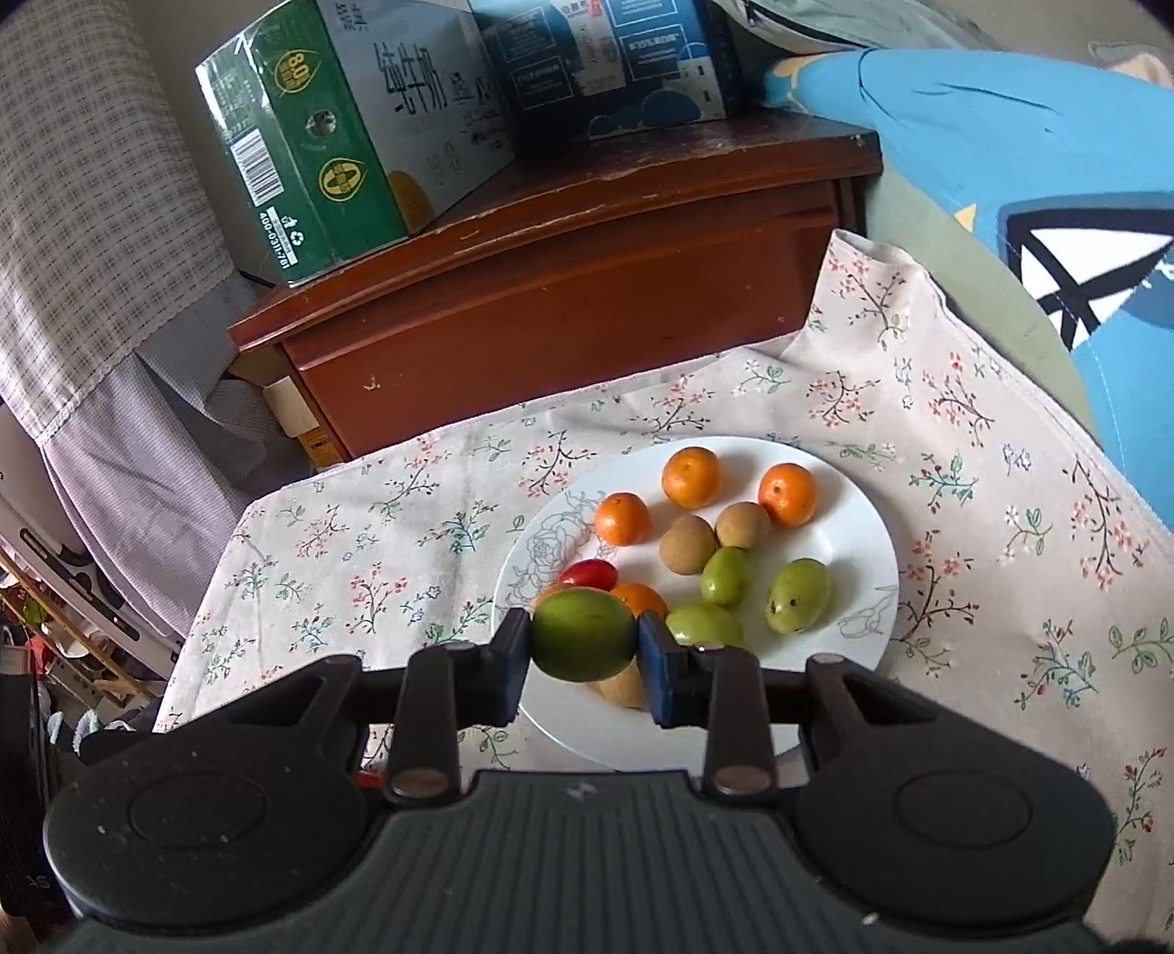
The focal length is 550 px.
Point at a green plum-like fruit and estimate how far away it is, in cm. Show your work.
Position in the image: (727, 571)
Edges: (703, 569), (747, 583)
Size in the image = √((747 − 703)² + (583 − 569)²) = 46 px
Real size ≈ 2.2 cm
Depth = focal length × real size / size in the image = 550 × 2.2 / 46 = 26.3 cm
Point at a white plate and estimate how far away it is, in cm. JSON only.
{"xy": [845, 534], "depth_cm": 25.2}
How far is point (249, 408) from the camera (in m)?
0.552
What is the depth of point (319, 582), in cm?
36.7
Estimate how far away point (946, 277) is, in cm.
23.6
